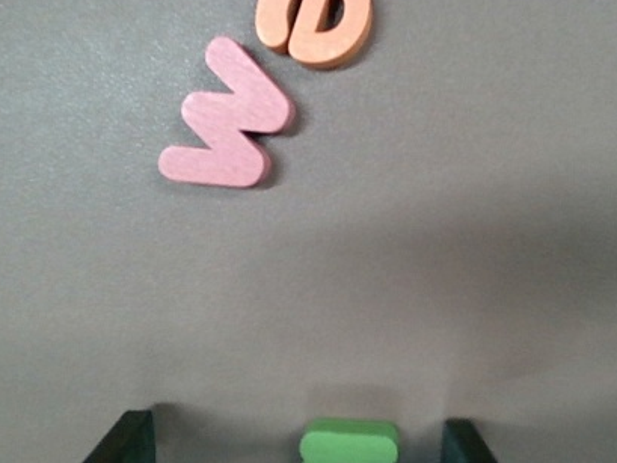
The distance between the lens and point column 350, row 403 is 15 cm.
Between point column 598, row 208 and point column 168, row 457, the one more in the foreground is point column 598, row 208.
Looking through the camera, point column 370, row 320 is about 14 cm away.
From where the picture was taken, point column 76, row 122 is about 15 cm away.
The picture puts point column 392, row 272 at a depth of 14 cm.
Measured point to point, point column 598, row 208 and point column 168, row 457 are 13 cm apart.
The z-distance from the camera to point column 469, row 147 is 14 cm.
